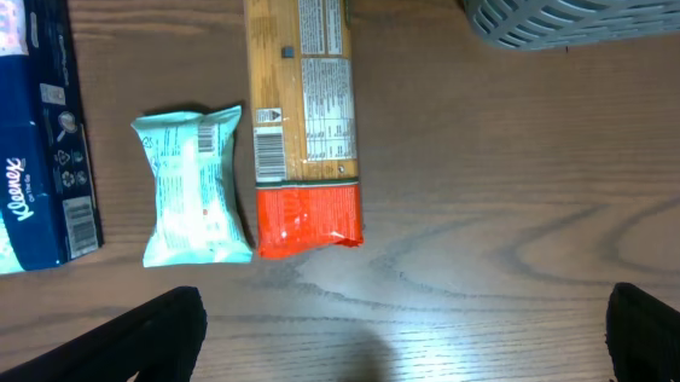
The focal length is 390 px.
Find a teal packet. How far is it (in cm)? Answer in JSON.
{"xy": [186, 138], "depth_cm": 30.3}
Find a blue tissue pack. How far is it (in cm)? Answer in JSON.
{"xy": [52, 232], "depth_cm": 28.3}
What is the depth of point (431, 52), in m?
0.345
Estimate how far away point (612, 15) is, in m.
0.195
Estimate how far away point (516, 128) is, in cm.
35.2
